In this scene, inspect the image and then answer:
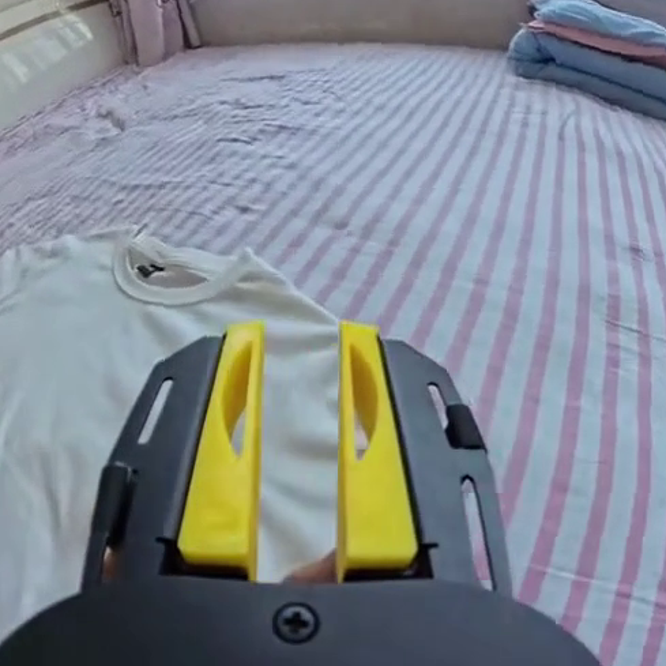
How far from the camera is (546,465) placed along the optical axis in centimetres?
26.5

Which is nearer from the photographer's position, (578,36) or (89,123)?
(578,36)

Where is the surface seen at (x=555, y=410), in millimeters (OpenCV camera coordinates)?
(189, 65, 293)

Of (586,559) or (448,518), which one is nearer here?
(448,518)

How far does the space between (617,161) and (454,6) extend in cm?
110.6

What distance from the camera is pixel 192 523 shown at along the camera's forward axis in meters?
0.061

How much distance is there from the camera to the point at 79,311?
0.416m

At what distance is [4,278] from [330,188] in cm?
56.6

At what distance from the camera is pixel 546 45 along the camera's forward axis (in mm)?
766

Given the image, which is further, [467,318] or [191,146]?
[191,146]

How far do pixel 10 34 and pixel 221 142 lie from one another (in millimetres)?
1567

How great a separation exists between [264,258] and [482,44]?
142.0 cm

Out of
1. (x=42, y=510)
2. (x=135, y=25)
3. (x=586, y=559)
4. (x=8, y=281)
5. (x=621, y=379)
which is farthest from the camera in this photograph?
(x=135, y=25)

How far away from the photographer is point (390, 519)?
0.065 meters

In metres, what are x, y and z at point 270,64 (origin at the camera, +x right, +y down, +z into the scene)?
(-0.197, -0.926, 1.121)

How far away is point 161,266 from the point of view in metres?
0.451

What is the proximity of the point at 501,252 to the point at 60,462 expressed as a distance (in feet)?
1.692

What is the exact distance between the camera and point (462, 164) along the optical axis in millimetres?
562

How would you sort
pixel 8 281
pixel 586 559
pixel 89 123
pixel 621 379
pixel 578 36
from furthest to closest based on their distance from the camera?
pixel 89 123 → pixel 578 36 → pixel 8 281 → pixel 621 379 → pixel 586 559

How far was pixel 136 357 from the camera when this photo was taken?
36.3 centimetres

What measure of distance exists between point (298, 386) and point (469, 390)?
144mm

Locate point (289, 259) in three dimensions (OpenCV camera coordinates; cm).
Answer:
(-5.0, -8.7, 44.4)

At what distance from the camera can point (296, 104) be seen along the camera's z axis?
2.601 ft
